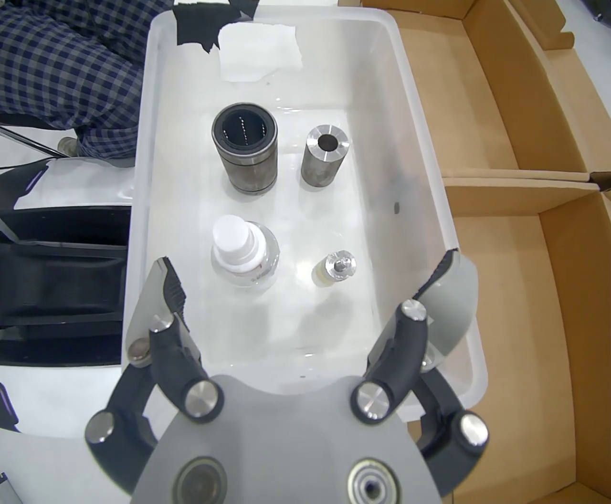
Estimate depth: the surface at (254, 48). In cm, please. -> Estimated at 19.0 centimeters.
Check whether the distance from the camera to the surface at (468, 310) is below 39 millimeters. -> Nope
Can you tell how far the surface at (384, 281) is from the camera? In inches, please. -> Roughly 8.6 inches from the viewpoint.
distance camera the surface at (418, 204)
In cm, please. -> 16.1 centimeters or so.
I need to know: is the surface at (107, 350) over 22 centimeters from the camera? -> Yep
